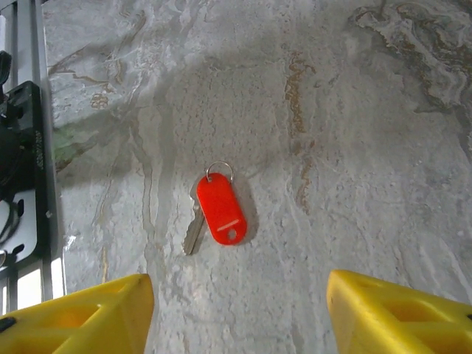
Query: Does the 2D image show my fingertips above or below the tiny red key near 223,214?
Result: below
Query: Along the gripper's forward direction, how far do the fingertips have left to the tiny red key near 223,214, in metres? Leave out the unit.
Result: 0.080
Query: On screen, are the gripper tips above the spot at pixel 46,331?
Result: yes
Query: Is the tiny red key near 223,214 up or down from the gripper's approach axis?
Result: down
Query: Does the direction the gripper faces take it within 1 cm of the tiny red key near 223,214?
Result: no
